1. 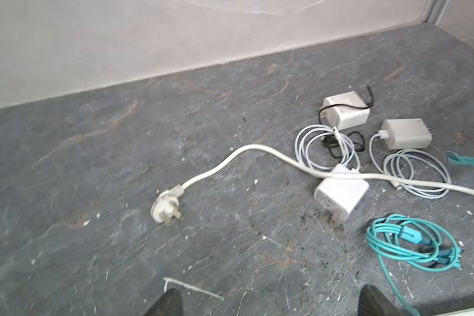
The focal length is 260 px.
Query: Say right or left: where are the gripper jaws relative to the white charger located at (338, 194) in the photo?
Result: Left.
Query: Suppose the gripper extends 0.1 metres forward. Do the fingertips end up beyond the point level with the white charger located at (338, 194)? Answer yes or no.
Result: No.
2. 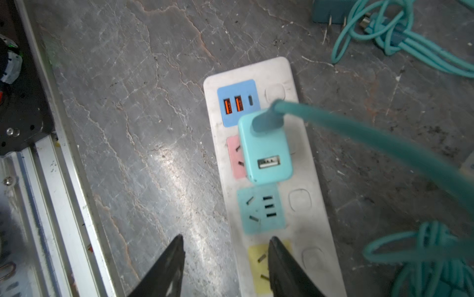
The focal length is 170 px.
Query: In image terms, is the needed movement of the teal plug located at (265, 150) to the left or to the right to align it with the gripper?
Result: Left.
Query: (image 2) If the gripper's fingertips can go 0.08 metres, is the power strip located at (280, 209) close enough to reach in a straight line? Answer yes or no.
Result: Yes.
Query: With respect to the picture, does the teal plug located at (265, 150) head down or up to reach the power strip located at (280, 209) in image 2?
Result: Down.
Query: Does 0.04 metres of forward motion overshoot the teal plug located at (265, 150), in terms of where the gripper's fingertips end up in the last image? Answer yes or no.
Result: Yes.
